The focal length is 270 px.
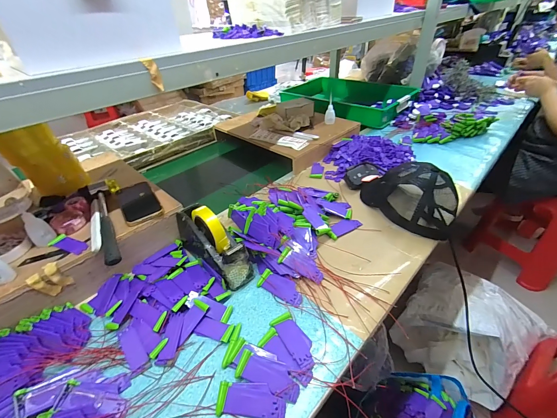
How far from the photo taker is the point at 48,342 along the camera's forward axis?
422mm

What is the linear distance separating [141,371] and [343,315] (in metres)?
0.317

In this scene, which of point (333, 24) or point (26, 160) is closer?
point (26, 160)

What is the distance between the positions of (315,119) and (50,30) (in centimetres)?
82.8

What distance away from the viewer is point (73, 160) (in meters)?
0.627

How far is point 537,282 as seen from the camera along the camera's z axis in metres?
1.318

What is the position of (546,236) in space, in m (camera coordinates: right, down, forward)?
(1.256, 0.128, 1.265)

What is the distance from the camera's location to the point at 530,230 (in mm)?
1529

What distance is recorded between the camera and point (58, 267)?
458 millimetres

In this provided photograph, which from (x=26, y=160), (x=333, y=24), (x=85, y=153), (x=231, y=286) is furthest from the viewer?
(x=85, y=153)

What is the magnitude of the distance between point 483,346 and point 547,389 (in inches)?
6.78

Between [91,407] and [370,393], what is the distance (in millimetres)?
630

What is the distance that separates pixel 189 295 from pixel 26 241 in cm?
31.3

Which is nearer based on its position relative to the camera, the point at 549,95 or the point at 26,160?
the point at 26,160

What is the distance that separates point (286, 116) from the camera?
1012 millimetres

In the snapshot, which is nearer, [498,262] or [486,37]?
[498,262]

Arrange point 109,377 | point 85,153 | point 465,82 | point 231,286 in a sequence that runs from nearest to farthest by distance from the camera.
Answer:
point 109,377, point 231,286, point 85,153, point 465,82

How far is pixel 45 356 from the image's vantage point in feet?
1.318

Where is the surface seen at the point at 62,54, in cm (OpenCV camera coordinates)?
(-32.2, -23.0, 40.4)

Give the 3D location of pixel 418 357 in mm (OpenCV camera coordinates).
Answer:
(509, 536, 979)

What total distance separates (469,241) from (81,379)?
178.4 cm

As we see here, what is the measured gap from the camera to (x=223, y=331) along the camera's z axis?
441 mm

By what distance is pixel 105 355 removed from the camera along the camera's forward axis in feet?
1.364
